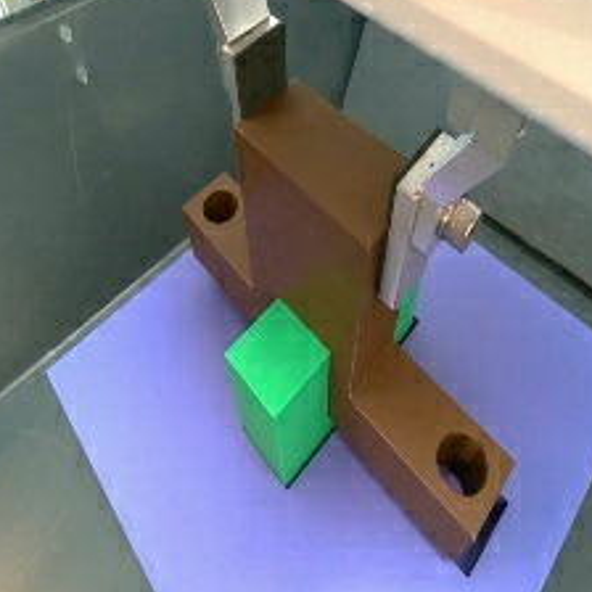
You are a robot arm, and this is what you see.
(1) Report the depth value at the spot at x=265, y=336. (in inches)
Solution: 6.5 inches
(2) I'm checking: the spot at x=344, y=51 further than 10 inches from the camera? Yes or no?
Solution: Yes
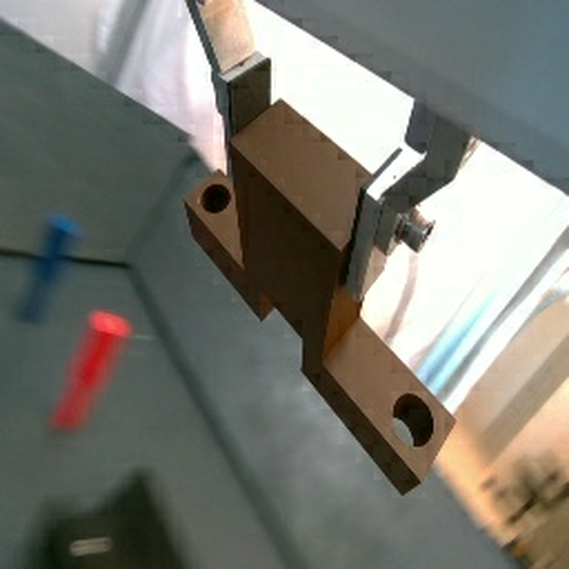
(3) Report the depth value at the spot at x=534, y=383. (in inches)
Solution: 59.7 inches
(4) I'm checking: the spot at x=76, y=463 further than 8.6 inches from the camera? Yes or no?
Solution: Yes
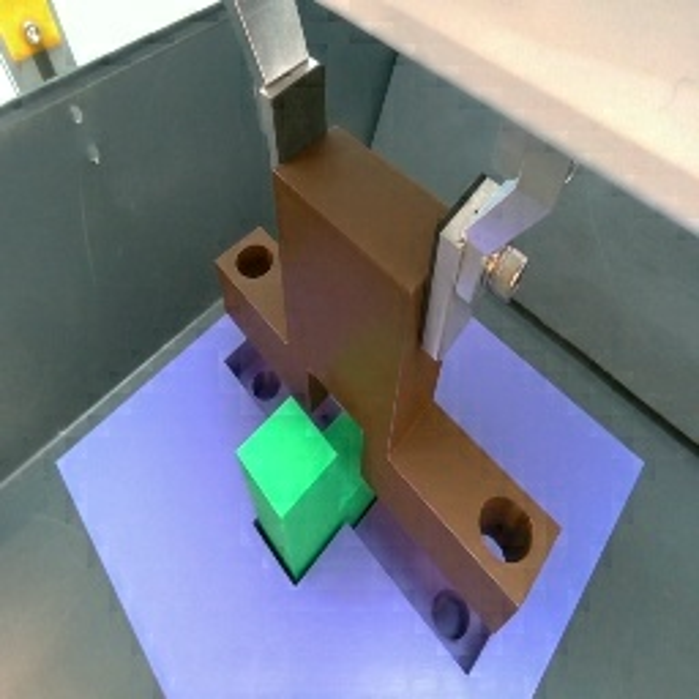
(5) Report the depth value at the spot at x=419, y=28. (in inches)
Solution: 3.1 inches
(6) I'm checking: the spot at x=495, y=577 further than 3.5 inches from the camera? Yes or no?
Solution: Yes
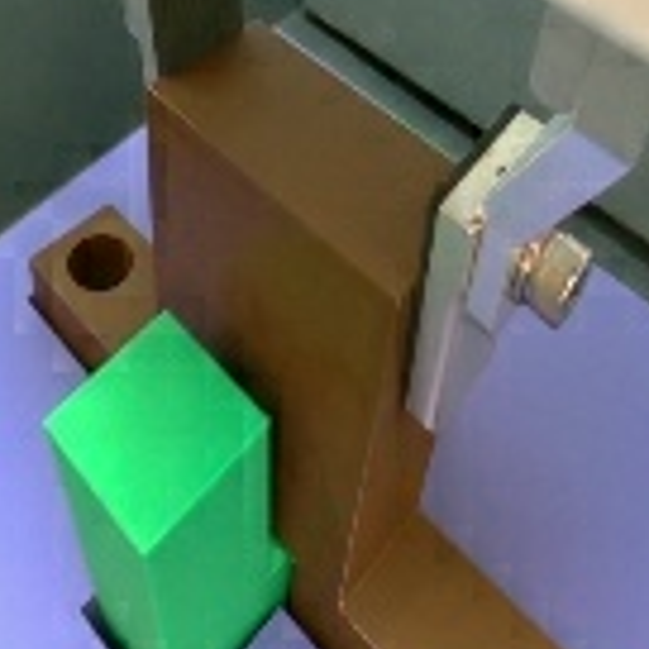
(7) Report the depth value at the spot at x=307, y=560. (in inches)
Solution: 6.5 inches
(8) I'm checking: the spot at x=145, y=202 further than 20 inches from the camera? Yes or no?
Solution: No
